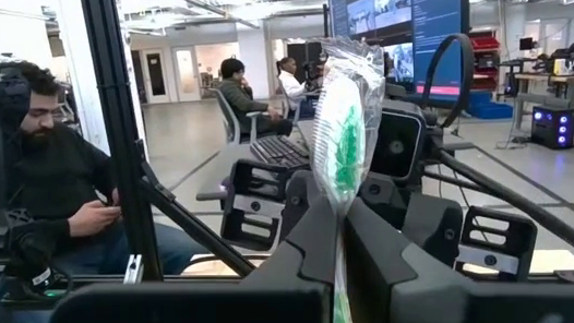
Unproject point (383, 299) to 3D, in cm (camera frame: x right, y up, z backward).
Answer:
(1.7, -2.4, -6.2)

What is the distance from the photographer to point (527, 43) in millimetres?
4744

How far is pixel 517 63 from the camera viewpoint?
480.5 cm

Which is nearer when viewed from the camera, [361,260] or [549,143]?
[361,260]

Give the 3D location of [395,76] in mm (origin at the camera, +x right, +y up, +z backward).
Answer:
(312, 243, -993)

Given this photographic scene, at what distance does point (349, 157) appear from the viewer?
91 millimetres

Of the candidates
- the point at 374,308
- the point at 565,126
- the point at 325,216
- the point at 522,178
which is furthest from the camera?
the point at 565,126

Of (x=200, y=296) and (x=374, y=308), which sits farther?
(x=374, y=308)

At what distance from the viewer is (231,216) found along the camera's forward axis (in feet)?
0.76

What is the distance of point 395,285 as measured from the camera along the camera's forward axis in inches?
2.27

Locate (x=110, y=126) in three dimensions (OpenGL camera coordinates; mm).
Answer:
(-259, 52, -529)

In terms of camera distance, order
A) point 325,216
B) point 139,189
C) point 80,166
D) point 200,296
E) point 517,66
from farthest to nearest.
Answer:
1. point 517,66
2. point 80,166
3. point 139,189
4. point 325,216
5. point 200,296

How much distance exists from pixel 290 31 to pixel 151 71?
84.71 inches

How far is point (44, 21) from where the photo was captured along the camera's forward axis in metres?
4.46

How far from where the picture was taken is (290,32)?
5.03m

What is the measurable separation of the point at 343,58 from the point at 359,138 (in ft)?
0.08

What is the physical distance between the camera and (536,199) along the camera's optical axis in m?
2.87

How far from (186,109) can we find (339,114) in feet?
18.80

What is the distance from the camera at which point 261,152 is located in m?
1.26

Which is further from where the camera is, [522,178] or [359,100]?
[522,178]

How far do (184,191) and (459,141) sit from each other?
277.8cm

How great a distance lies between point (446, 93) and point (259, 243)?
73.5 cm

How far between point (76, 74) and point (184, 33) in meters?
1.99
